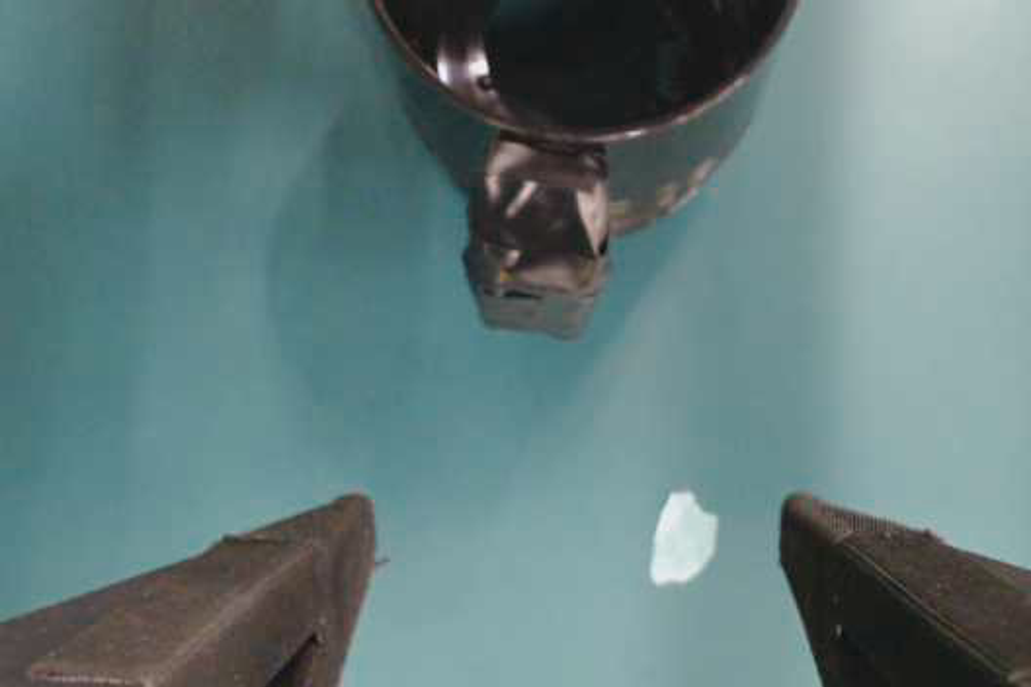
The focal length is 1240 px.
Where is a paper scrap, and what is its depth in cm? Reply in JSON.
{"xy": [682, 541], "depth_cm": 24.9}
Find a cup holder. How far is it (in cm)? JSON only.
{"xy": [588, 59], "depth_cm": 25.1}
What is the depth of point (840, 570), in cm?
14.1
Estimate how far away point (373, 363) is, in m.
0.25
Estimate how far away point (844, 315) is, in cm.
25.6
